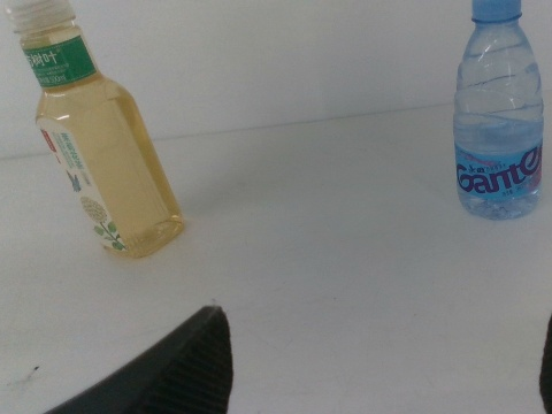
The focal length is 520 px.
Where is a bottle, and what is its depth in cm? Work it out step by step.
Position in the image: (89, 119)
Opposite edges: (47, 142), (133, 100)
Size in pixels = sqrt((133 - 47)^2 + (142 - 100)^2) = 96 px
Actual size: about 6.8 cm
Depth = focal length * actual size / size in pixels = 520 * 6.8 / 96 = 36.8 cm
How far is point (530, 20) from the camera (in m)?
0.561
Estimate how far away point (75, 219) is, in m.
0.512
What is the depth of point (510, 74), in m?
0.354
